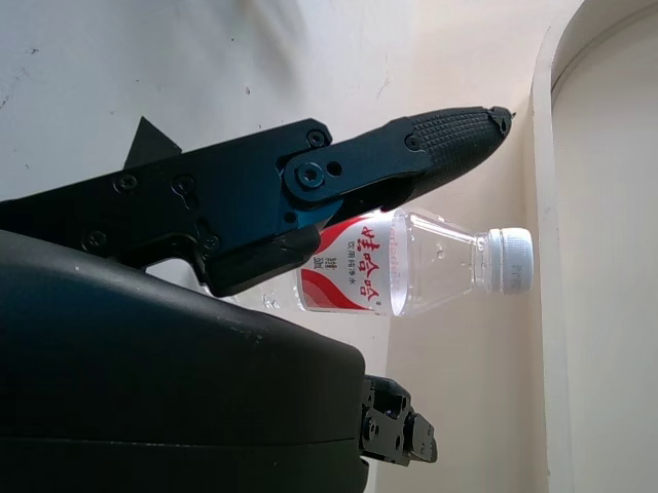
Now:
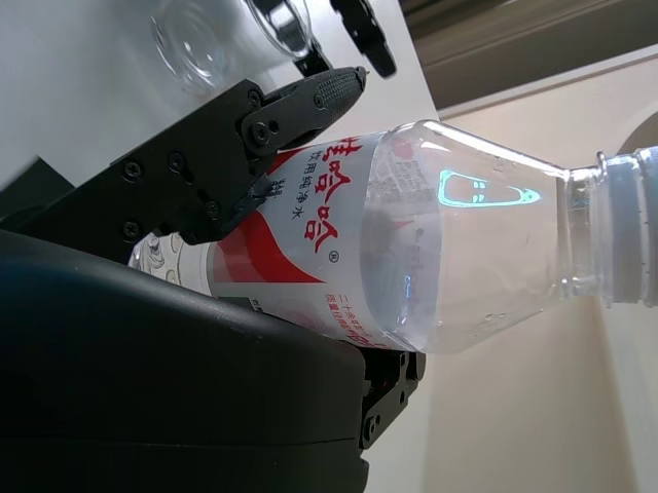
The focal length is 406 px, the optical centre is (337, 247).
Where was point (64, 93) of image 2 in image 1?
[135, 14]
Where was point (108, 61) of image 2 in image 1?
out of view
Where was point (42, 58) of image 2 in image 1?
out of view
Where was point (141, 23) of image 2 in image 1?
out of view
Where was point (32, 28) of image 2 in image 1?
out of view
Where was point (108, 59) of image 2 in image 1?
out of view
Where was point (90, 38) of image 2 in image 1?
out of view
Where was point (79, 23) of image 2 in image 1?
out of view
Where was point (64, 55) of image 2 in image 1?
out of view
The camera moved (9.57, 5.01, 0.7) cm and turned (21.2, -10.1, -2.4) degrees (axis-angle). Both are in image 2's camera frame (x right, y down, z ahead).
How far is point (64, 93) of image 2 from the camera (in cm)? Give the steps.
Same point in image 1: (135, 14)
Lens distortion: small
Corrected for the turn = (135, 14) rotated by (-21.2, 10.1, 2.4) degrees = (242, 188)
Shift in x = 242 - 64 = 178 px
Pixels from centre = 242 - 337 = -95 px
Depth = (focal length × move right - pixels from centre × move ahead) / shift = (406 × 9.57 - (-95) × 0.7) / 178 = (3885.42 - (-66.5)) / 178 = 3951.92 / 178 = 22.2 cm
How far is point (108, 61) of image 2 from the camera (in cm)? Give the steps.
Same point in image 1: out of view, so can't triangulate
Estimated depth ≈ 24.3 cm
